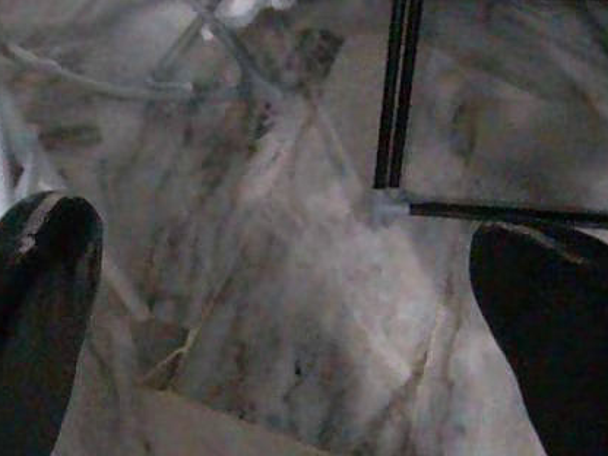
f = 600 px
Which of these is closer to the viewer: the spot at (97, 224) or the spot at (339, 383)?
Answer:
the spot at (97, 224)
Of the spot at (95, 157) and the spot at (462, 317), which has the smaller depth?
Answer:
the spot at (462, 317)
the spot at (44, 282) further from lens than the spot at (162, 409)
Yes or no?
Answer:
no
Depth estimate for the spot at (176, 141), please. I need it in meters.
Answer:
1.025 m
